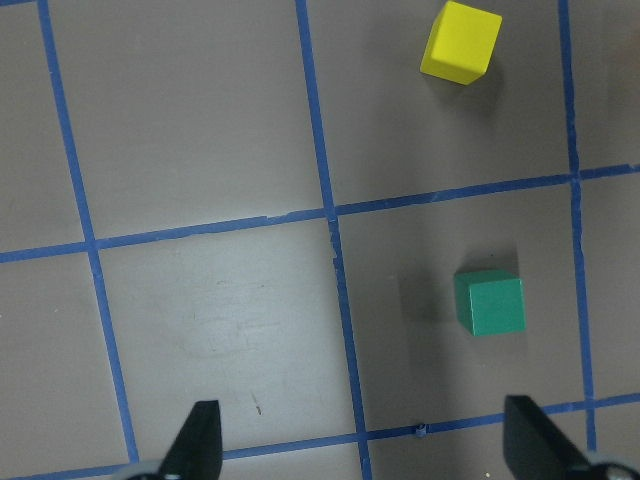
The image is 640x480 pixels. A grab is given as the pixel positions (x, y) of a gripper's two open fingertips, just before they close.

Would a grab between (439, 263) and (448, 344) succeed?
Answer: No

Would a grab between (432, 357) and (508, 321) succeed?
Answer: No

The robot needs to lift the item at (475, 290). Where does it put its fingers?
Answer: [[487, 340], [488, 253]]

